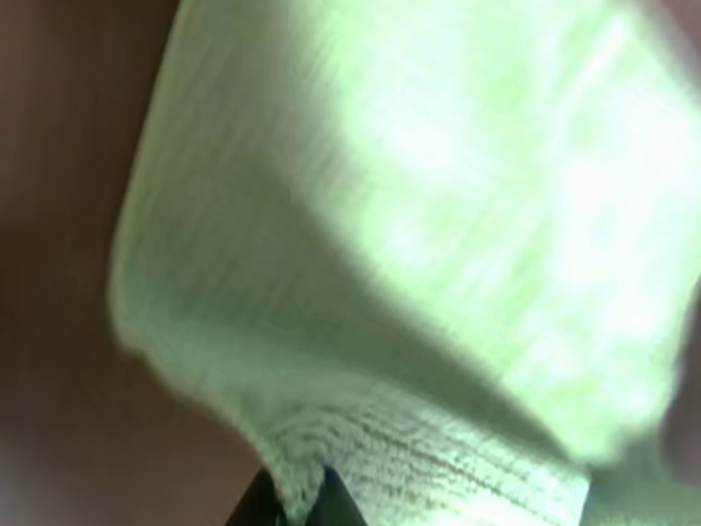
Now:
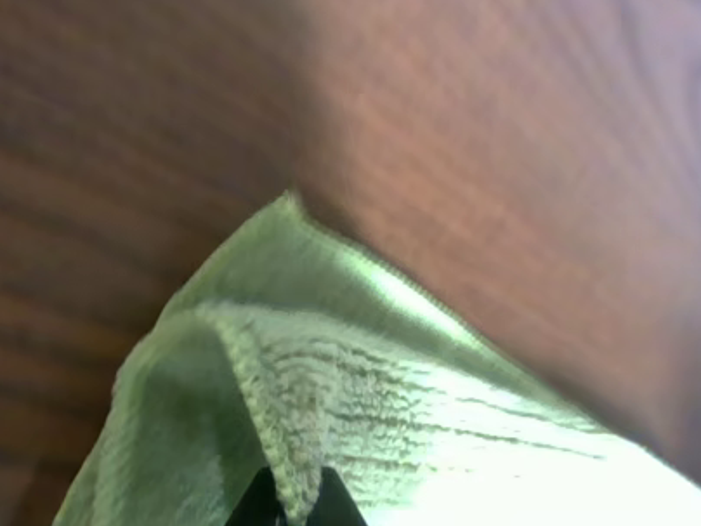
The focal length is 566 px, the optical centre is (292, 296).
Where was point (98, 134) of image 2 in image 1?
out of view
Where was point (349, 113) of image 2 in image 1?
out of view
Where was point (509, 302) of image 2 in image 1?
out of view
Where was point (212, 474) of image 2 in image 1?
out of view
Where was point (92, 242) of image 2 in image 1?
out of view
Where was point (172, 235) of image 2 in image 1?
out of view
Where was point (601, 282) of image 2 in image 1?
out of view
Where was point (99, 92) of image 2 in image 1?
out of view
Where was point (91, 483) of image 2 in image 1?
out of view
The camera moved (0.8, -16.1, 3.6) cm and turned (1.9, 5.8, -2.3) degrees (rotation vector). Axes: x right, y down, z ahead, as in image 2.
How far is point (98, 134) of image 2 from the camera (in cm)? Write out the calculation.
In image 1: out of view, so can't triangulate
Estimated depth: about 10.6 cm
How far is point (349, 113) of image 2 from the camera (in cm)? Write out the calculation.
In image 1: out of view, so can't triangulate
Estimated depth: about 14.3 cm
